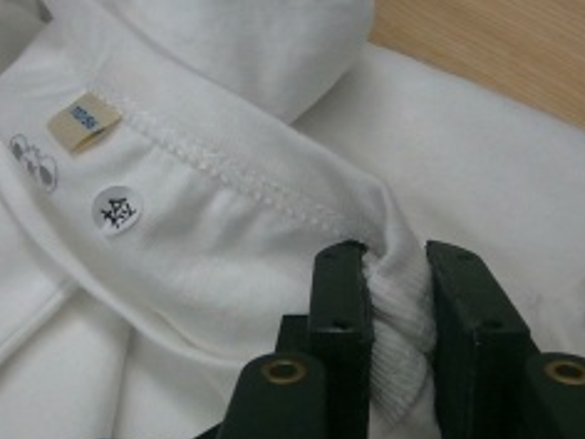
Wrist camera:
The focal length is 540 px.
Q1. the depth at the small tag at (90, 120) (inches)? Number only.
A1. 4.3

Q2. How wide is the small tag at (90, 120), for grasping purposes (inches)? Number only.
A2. 0.5

